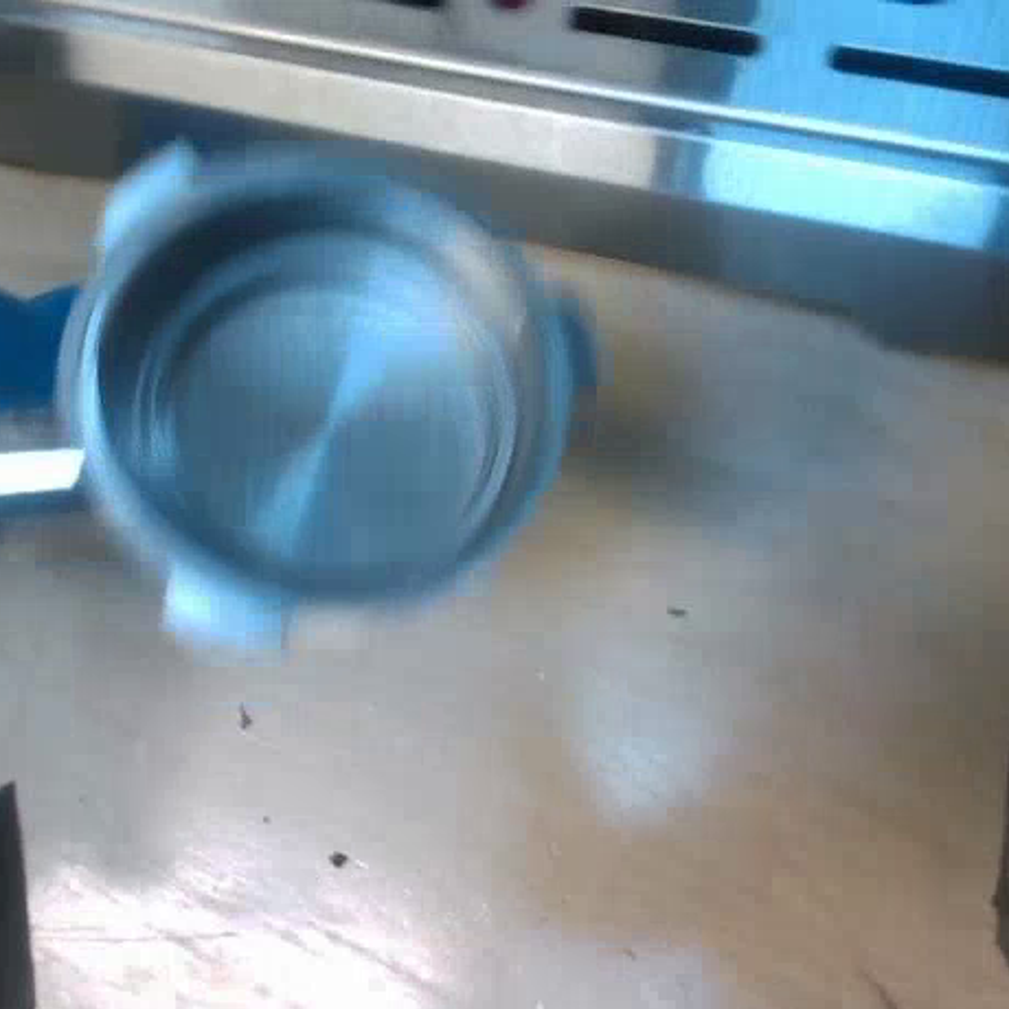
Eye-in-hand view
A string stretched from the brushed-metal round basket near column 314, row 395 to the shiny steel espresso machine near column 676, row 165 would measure ten centimetres.
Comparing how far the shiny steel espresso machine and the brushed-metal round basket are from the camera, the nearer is the brushed-metal round basket.
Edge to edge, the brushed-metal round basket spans six centimetres.
